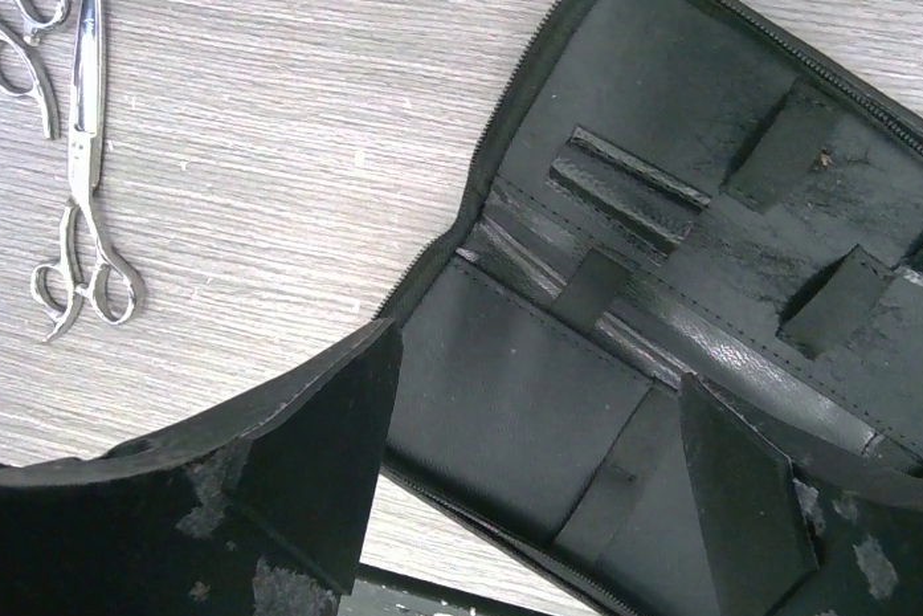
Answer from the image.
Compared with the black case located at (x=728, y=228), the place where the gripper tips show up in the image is lower.
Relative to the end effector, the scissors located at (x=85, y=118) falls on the left.
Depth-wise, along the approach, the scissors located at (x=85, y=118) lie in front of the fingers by 137 mm.
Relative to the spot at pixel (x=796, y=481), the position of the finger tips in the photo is higher.
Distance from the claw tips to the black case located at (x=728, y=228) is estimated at 100 mm.
